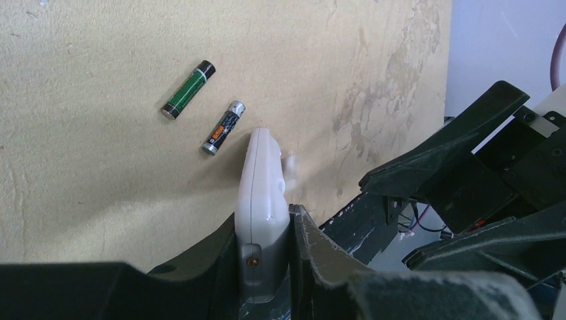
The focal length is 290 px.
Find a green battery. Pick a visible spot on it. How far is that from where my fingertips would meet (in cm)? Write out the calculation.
Where the fingertips would meet: at (271, 209), depth ≈ 14.8 cm
Green battery: at (205, 70), depth ≈ 17.7 cm
Ahead = object depth − fingertip depth = 17.7 − 14.8 = 2.9 cm
Right of the fingertips ≈ -4.3 cm
Down from the fingertips ≈ -8.2 cm
Straight-line distance = √(ahead² + right² + down²) = √(2.9² + (-4.3)² + (-8.2)²) = 9.7 cm
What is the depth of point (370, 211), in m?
0.406
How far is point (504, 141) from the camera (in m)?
0.203
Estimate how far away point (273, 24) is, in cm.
22.6
